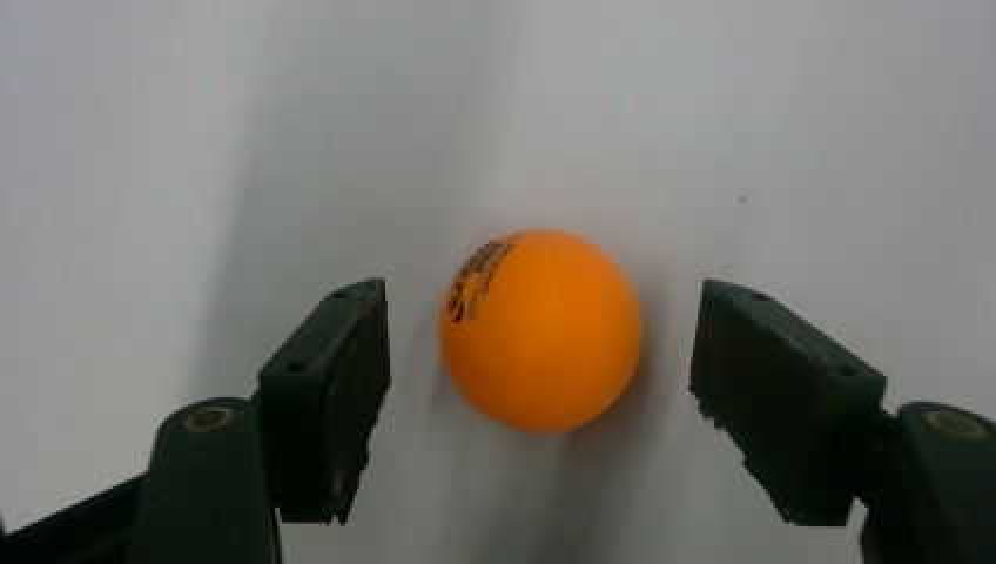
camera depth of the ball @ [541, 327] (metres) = 0.089
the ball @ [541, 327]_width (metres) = 0.038
